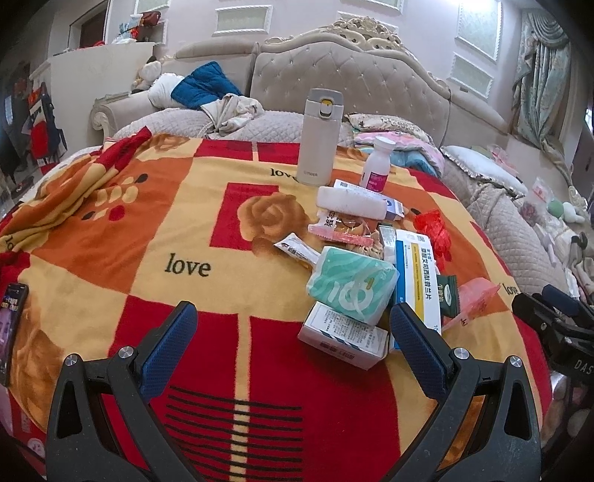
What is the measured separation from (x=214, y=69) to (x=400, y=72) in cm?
131.9

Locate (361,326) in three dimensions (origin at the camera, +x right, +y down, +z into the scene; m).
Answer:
(0.057, 0.072, 0.178)

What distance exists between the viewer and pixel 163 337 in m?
0.075

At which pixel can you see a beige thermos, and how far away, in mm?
[319,137], 340 mm

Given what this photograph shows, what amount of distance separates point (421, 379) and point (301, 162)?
0.367 m

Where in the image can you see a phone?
(11, 326)

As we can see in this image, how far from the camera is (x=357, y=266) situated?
0.624ft

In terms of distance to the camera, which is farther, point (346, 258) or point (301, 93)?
point (301, 93)

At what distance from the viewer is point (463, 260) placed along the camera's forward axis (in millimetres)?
297

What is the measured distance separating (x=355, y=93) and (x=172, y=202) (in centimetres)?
144.4

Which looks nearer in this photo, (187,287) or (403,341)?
(403,341)

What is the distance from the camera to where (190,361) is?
0.525 feet

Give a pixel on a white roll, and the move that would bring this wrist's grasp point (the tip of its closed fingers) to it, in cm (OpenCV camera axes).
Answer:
[351, 204], offset (6.8, -7.9, 13.1)

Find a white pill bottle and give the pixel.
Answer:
[377,163]

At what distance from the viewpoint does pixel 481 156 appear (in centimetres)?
118.1

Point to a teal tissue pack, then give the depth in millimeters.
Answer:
(351,287), 184 millimeters

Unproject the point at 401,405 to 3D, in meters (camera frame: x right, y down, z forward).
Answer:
(0.094, 0.143, 0.146)

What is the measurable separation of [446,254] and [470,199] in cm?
108.4

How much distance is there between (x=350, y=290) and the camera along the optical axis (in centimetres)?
18.4

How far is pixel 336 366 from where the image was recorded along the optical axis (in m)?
0.175

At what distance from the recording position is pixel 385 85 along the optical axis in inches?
46.31

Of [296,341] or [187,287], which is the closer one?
[296,341]
